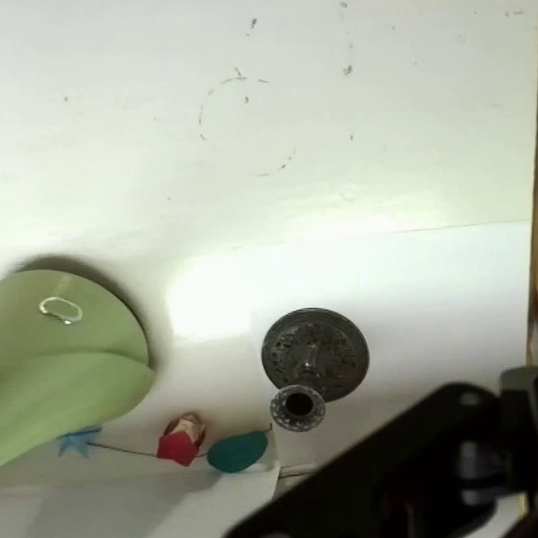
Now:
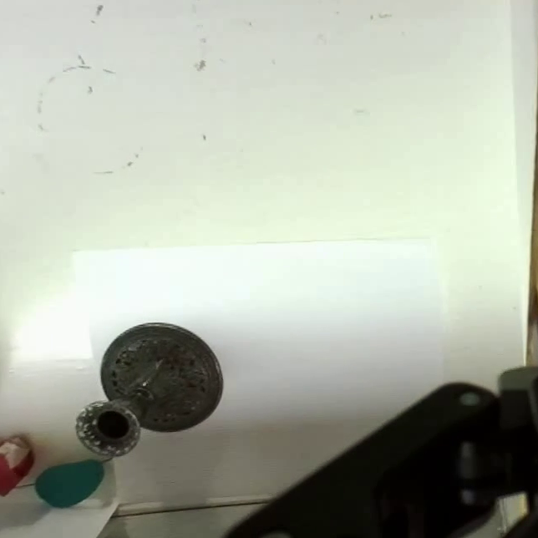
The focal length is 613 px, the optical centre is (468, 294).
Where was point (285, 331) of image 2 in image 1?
[423, 308]
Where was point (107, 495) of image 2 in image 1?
[270, 460]
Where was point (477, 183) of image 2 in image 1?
out of view
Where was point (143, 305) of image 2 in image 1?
[298, 291]
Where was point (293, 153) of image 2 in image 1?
[432, 147]
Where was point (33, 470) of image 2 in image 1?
[205, 442]
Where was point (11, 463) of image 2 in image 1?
[192, 438]
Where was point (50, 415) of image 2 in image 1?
[217, 393]
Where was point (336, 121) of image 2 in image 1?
[471, 115]
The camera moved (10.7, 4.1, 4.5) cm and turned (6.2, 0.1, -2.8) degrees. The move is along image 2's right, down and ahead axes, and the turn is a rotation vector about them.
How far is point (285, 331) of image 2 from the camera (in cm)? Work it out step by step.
In image 1: (423, 308)
Lens distortion: small
With the camera's turn undone = (423, 308) rotated by (-6.2, -0.1, 2.8) degrees = (419, 373)
Parallax in x = 419 - 285 = 134 px
Pixels from centre = 419 - 468 = -49 px
Depth = (focal length × move right - pixels from centre × move ahead) / parallax = (613 × 10.7 - (-49) × 4.5) / 134 = (6559.1 - (-220.5)) / 134 = 6779.6 / 134 = 50.6 cm
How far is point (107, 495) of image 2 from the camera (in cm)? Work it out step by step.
In image 1: (270, 460)
Lens distortion: small
With the camera's turn undone = (270, 460) rotated by (-6.2, -0.1, 2.8) degrees = (252, 523)
Parallax in x = 252 - 107 = 145 px
Pixels from centre = 252 - 468 = -216 px
Depth = (focal length × move right - pixels from centre × move ahead) / parallax = (613 × 10.7 - (-216) × 4.5) / 145 = (6559.1 - (-972)) / 145 = 7531.1 / 145 = 51.9 cm
